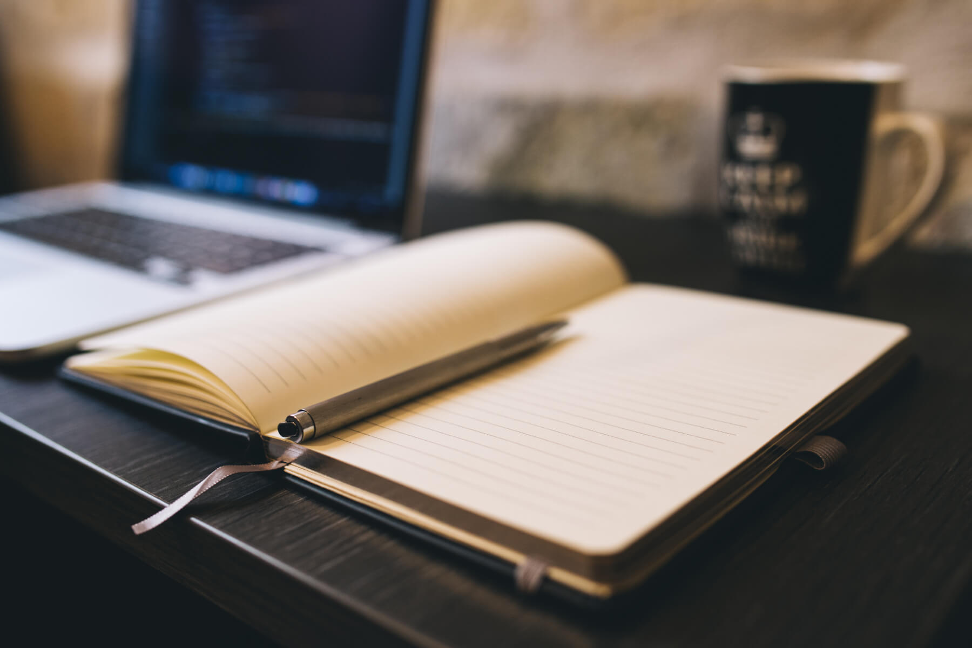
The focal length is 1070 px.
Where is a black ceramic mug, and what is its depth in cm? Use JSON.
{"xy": [818, 166], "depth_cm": 48.1}
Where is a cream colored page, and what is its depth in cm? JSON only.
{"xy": [619, 412], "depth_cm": 34.1}
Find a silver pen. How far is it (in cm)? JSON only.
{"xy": [411, 384], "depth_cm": 35.5}
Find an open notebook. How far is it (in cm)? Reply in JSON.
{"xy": [526, 420], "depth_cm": 33.9}
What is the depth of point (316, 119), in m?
0.611
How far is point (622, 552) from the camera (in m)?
0.267
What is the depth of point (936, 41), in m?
0.569
